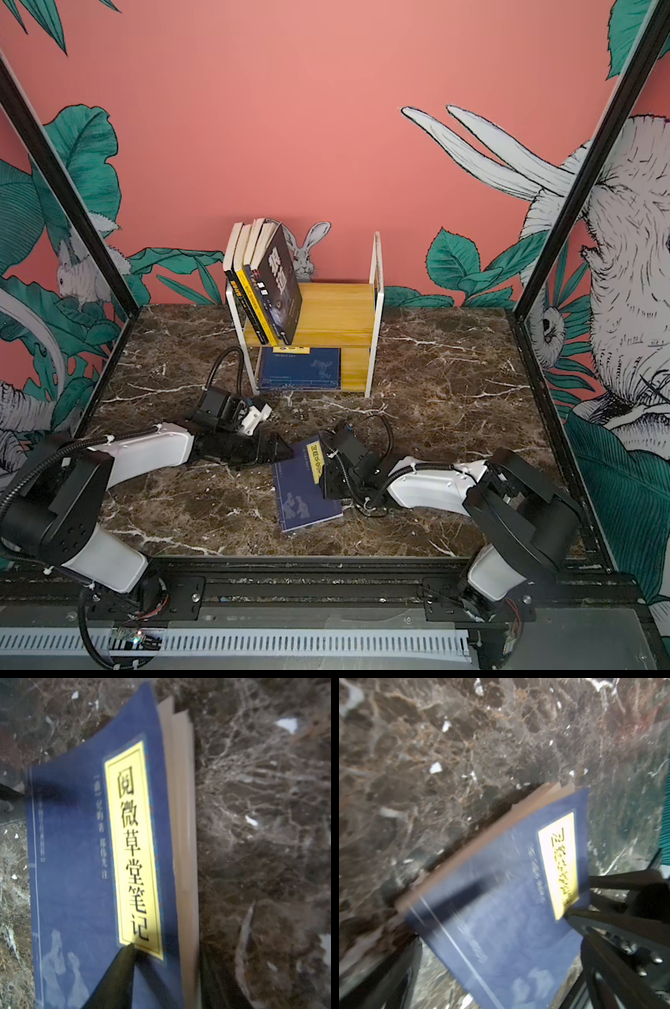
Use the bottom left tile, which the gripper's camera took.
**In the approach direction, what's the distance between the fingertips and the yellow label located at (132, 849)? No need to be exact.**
2 centimeters

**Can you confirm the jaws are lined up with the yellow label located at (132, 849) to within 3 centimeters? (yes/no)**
No

